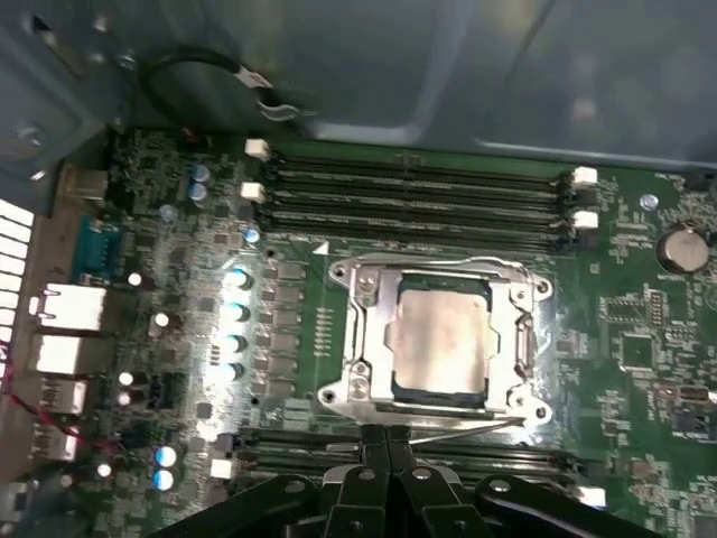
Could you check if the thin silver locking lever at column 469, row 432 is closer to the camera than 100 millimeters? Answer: no
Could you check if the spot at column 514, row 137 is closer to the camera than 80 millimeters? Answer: no
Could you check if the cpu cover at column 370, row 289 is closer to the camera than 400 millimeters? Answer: yes
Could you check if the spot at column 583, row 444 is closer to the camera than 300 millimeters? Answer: yes
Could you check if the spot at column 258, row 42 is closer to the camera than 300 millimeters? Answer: yes
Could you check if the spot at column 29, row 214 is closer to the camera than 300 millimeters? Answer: yes
